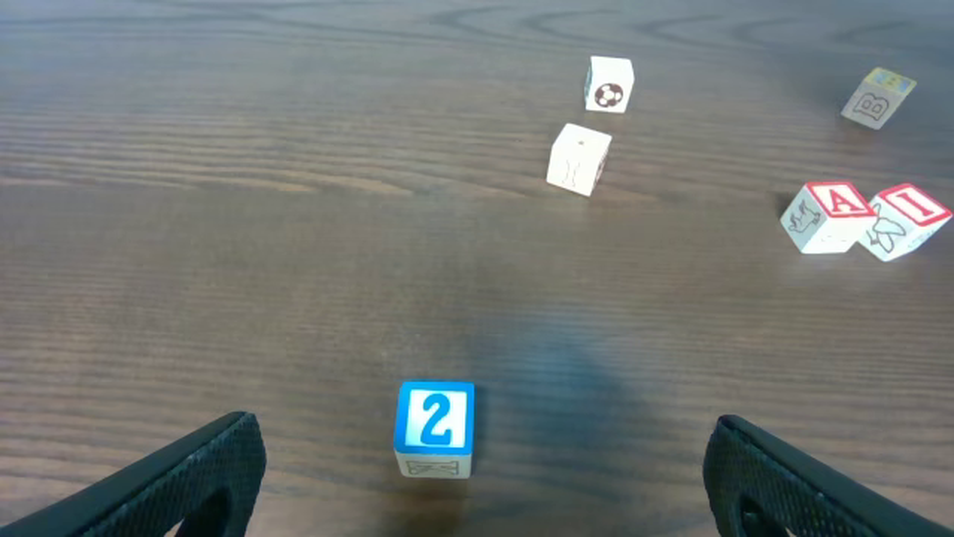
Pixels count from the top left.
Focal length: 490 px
If the block at 436,402 and the cube at 829,215 traded places, would the cube at 829,215 end up to the right or left of the block at 436,402?
(A) left (B) right
(A) left
On a round trip from its current spot to the cube at 829,215 and back, does the gripper's return leg head left in the camera view?
(A) no (B) yes
(B) yes
Reading the picture as a north-up map, is the block at 436,402 further south than the cube at 829,215?
(A) no (B) yes
(B) yes
